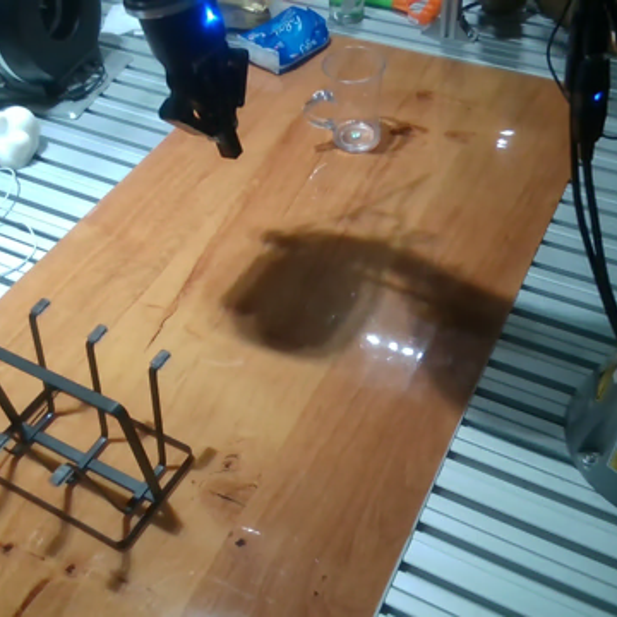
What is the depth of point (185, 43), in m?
0.72
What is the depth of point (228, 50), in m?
0.79
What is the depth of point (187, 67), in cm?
74.6
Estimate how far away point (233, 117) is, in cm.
81.6
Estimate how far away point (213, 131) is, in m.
0.79
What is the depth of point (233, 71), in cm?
81.5
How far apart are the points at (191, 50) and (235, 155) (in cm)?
13.5
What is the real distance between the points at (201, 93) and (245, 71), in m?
0.07
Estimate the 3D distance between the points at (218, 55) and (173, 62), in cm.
5.9
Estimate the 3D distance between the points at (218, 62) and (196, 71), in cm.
2.8
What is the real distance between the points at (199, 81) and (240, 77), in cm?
6.3
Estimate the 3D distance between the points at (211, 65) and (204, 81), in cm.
2.4
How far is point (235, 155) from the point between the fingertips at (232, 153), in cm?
1.4
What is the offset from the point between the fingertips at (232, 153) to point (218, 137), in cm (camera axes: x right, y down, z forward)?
-1.0, -0.9, -3.3
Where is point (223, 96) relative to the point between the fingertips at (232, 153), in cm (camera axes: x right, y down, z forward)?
-0.3, -4.8, -4.7
